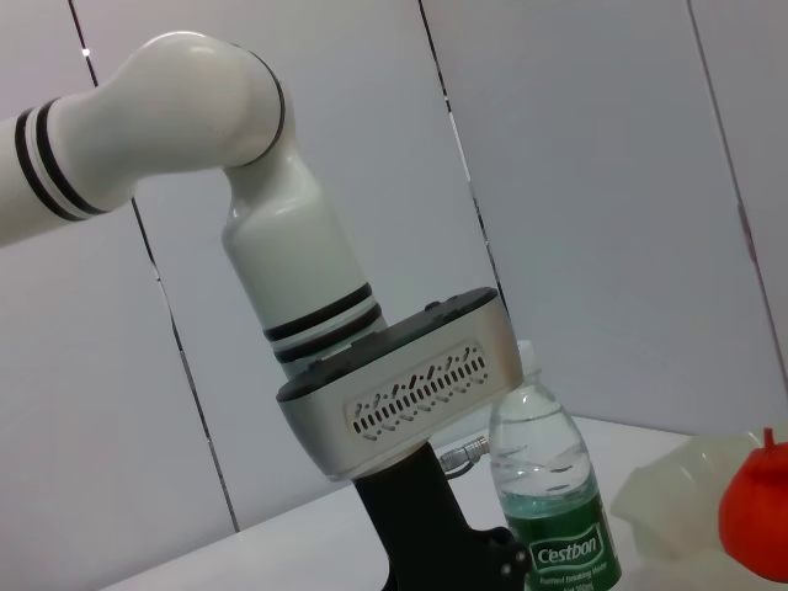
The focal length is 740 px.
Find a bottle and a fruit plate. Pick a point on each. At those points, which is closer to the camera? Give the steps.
Bottle: at (543, 470), depth ≈ 43.7 cm
Fruit plate: at (669, 499), depth ≈ 51.4 cm
Compare the depths: 43.7 < 51.4
Closer: bottle
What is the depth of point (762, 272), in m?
0.610
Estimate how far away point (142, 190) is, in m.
0.824
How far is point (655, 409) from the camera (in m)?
0.778
